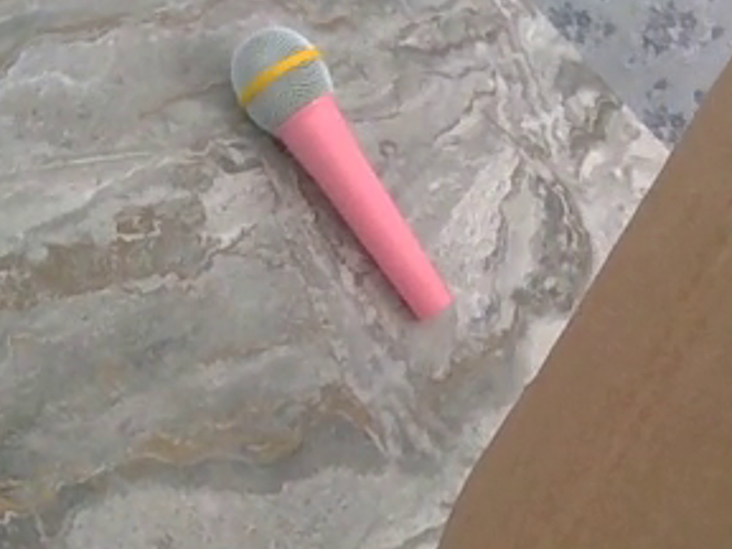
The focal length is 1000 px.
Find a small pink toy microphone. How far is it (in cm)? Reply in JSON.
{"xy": [280, 74], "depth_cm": 51.9}
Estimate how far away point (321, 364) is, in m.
0.51
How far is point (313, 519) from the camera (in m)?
0.47
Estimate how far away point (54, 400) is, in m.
0.43
